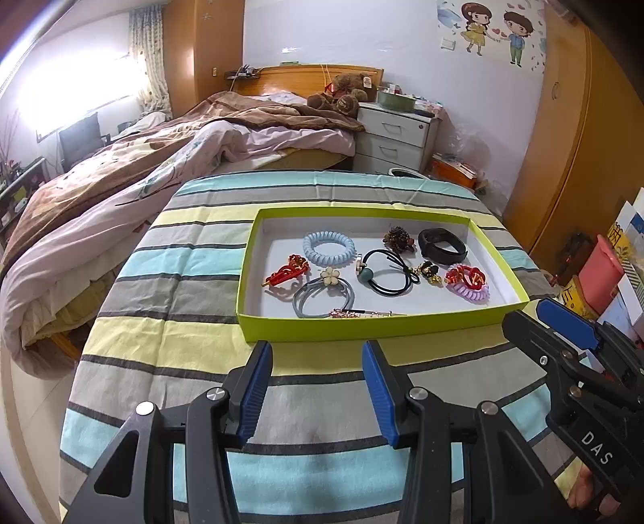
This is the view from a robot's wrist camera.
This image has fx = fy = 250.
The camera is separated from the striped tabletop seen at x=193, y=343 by 0.18 metres.
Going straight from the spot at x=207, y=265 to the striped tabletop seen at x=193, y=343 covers 0.09 metres.
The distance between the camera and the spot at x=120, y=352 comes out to 0.16 metres.
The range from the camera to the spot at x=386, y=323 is 0.18 metres.
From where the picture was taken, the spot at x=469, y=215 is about 0.36 metres away.
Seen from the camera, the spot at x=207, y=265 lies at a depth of 0.24 metres.
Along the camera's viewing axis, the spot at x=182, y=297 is 0.21 metres out.
